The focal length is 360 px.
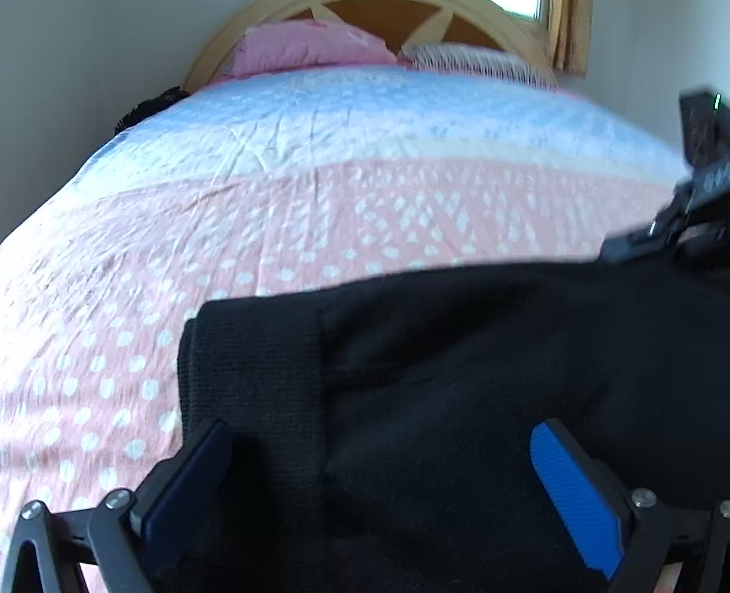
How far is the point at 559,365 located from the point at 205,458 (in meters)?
0.133

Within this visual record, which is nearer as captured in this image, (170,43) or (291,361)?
(291,361)

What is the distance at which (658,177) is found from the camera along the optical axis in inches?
16.22

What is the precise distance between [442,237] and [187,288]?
0.158 meters

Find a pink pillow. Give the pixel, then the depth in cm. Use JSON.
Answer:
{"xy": [308, 48], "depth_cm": 106.1}

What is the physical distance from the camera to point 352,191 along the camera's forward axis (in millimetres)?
276

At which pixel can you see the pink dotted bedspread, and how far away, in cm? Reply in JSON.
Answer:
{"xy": [273, 248], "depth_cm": 21.5}

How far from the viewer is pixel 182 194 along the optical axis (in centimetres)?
28.4

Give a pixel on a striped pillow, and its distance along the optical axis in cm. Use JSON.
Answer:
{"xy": [479, 60], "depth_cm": 123.8}

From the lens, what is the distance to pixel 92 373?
13.6 centimetres

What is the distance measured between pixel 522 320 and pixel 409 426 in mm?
73

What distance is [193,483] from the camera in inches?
3.03

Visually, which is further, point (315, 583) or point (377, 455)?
point (377, 455)

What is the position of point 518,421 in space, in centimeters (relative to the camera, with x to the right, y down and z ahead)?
(5.4, 4.3, 11.2)

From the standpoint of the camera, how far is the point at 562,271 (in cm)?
17.7

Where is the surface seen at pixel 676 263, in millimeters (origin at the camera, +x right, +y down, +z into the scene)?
(221, -28, 184)

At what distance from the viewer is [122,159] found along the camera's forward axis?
406 mm

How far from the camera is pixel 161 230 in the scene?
0.776 feet

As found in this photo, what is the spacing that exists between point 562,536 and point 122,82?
217.7 centimetres

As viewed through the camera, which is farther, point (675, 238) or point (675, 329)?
point (675, 238)
